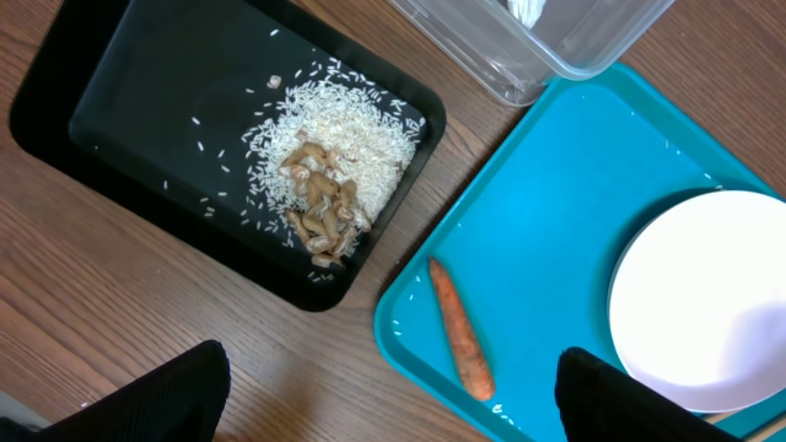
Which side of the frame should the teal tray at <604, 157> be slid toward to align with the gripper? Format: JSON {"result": "left"}
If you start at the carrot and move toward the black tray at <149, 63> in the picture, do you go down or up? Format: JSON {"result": "up"}
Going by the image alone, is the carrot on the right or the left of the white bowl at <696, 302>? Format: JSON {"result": "left"}
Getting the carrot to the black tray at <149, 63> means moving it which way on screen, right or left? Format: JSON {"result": "left"}
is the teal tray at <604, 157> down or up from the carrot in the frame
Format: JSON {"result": "up"}
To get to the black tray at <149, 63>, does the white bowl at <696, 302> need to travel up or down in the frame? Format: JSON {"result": "up"}
